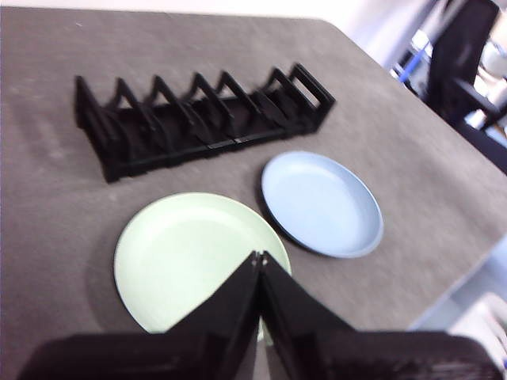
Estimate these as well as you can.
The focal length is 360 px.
(1) What is the lateral distance, with direction, from the gripper tips to the shallow round pale green plate at [182, 245]?
A. right 92 mm
B. left 92 mm
Solution: B. left 92 mm
(2) so is the round pale blue plate at [318, 199] left of the tool tip or what
A. Yes
B. No
Solution: B. No
(3) Report the distance the shallow round pale green plate at [182, 245] lies ahead of the fingertips along the gripper's heading.
A. 693 mm
B. 263 mm
C. 427 mm
Solution: B. 263 mm
